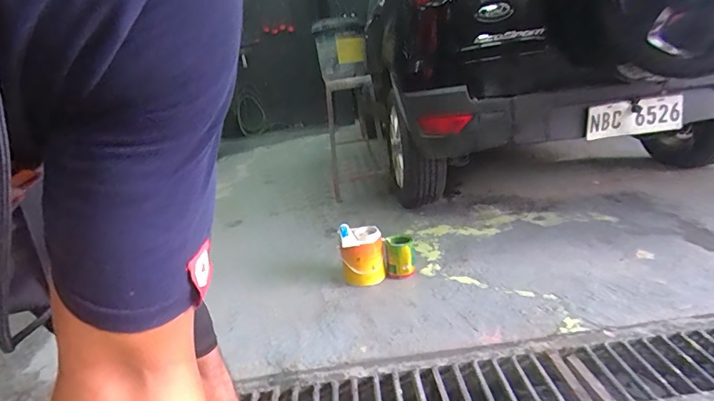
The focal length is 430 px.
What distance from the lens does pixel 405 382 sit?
1.062m

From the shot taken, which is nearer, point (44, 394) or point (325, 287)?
point (44, 394)

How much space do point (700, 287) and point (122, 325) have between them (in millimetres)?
1556

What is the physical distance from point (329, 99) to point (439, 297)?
1415 mm

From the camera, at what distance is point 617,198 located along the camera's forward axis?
2.106 m

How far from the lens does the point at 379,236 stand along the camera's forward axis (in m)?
1.505

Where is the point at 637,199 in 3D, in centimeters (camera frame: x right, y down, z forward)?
(139.8, -0.5, 212.8)

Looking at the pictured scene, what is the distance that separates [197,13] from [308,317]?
128.0 centimetres

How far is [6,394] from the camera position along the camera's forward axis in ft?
3.980

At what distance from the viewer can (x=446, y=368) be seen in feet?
3.519

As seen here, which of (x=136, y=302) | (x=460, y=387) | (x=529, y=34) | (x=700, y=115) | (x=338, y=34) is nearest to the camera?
(x=136, y=302)

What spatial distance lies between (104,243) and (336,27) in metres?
2.277

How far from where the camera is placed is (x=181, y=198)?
22.9 cm

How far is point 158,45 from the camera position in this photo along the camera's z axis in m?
0.177

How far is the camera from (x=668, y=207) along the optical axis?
1.833 meters

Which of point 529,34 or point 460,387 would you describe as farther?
point 529,34

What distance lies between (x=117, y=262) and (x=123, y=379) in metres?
0.083

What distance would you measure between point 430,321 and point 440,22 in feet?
3.716

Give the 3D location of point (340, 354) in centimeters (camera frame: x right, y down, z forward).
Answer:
(-4.6, 41.9, 116.0)

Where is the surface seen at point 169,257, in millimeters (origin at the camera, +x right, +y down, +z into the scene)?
(-101, 31, 231)

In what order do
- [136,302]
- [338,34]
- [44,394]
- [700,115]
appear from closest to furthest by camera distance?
[136,302]
[44,394]
[700,115]
[338,34]

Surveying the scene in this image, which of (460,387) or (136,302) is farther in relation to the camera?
(460,387)

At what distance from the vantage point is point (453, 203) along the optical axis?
7.039ft
